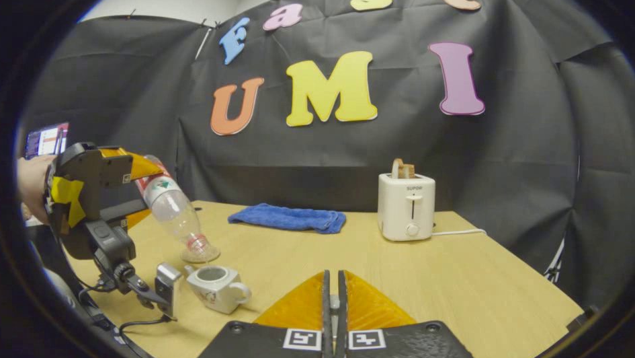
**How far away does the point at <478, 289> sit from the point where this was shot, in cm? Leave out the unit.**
20.7

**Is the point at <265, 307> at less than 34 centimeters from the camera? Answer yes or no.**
Yes.

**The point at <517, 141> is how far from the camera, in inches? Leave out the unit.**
17.1

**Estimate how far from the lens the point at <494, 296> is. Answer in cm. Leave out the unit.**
17.6

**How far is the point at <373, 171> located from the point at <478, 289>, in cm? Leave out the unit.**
52.9

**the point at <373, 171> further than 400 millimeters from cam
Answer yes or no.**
Yes.

